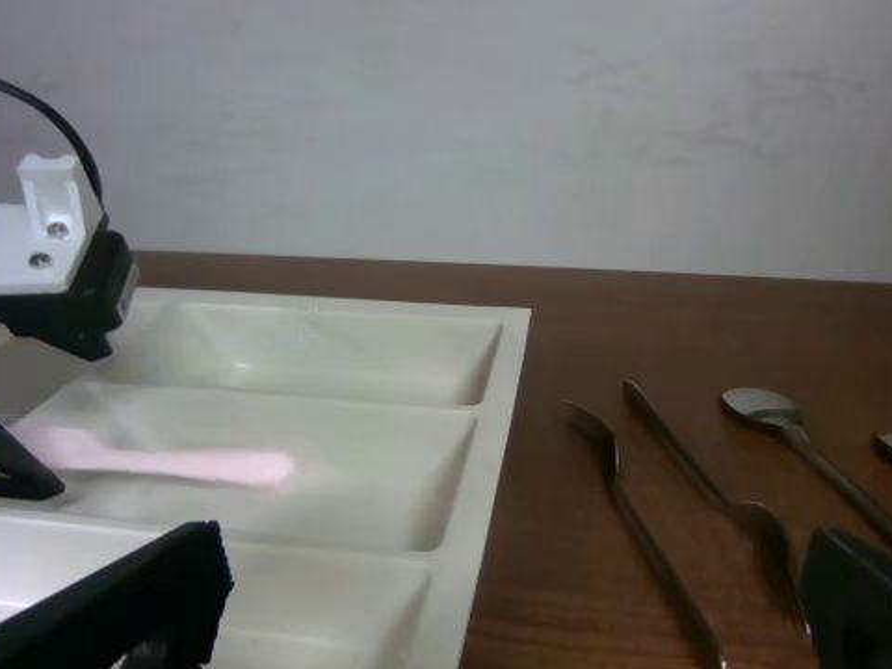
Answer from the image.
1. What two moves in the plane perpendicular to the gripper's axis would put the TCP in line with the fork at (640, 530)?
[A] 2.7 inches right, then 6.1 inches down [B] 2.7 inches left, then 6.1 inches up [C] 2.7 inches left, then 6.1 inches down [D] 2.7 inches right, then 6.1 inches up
[A] 2.7 inches right, then 6.1 inches down
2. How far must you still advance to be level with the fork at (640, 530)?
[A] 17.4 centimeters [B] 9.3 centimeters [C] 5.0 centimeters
[A] 17.4 centimeters
